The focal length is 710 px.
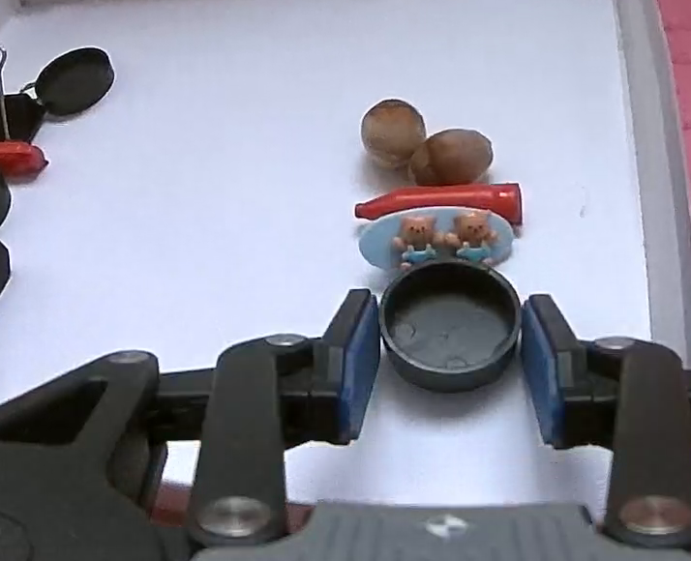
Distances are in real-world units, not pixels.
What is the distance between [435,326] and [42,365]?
0.117 meters

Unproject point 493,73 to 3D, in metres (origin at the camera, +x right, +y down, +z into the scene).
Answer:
(0.049, -0.068, 0.229)

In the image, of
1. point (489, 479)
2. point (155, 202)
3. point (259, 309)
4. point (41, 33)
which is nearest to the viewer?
point (489, 479)

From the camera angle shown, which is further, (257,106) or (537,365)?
(257,106)

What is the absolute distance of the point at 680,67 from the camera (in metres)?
0.215

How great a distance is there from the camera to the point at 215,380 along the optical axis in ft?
0.297

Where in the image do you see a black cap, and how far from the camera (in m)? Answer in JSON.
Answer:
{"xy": [450, 330], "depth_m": 0.162}

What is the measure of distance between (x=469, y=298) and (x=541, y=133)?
0.074 meters

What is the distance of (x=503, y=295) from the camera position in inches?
6.20

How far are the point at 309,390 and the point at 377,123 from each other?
0.400 ft

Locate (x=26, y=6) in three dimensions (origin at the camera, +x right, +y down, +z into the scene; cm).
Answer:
(-16.8, -13.0, 32.5)

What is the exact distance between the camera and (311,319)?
0.192 m

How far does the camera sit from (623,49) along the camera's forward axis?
8.66 inches

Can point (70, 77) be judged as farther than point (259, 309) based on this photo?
Yes

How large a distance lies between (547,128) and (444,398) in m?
0.094

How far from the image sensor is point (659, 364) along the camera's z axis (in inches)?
3.53

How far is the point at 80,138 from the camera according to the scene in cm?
25.3

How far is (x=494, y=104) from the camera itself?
8.69 inches
